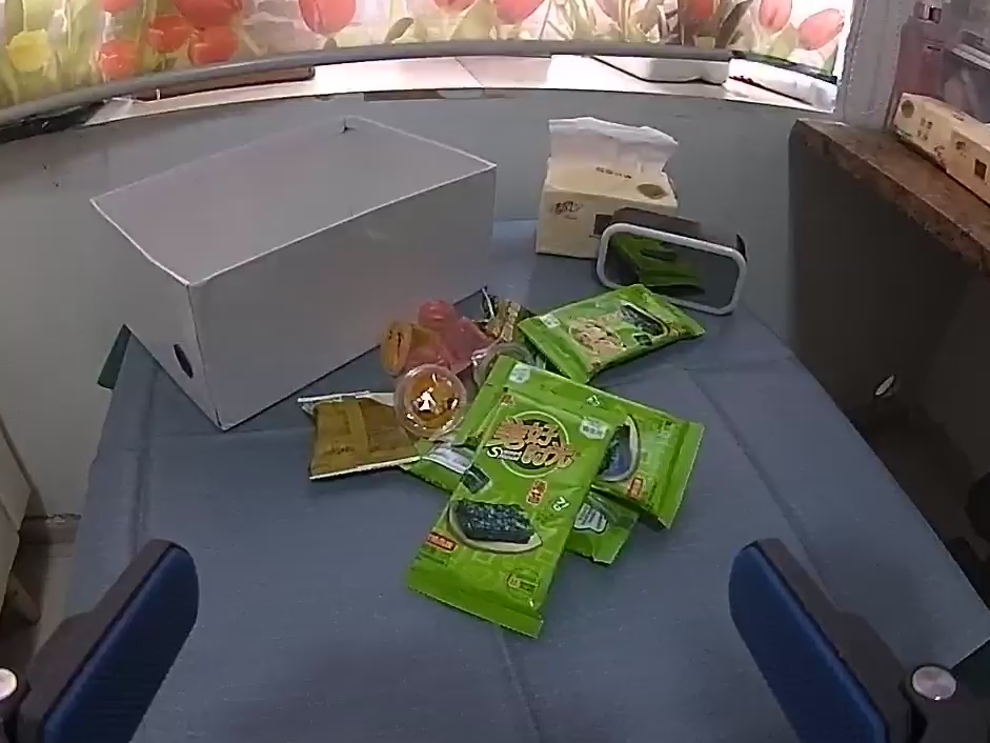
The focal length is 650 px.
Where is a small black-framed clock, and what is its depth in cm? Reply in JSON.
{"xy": [675, 257], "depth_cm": 56.2}
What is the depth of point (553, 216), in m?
0.625
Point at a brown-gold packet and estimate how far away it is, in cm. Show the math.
Location: (360, 436)
Edges: (311, 439), (402, 428)
Size in pixels = sqrt((402 - 311)**2 + (439 - 428)**2) = 92 px
Actual size ~ 6.1 cm
Distance = focal length * actual size / size in pixels = 650 * 6.1 / 92 = 43.1 cm
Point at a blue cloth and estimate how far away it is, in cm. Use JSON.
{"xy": [376, 704], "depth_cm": 28.8}
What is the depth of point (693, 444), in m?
0.400
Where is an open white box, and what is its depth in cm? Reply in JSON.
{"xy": [312, 273], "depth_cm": 43.1}
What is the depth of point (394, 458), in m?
0.410
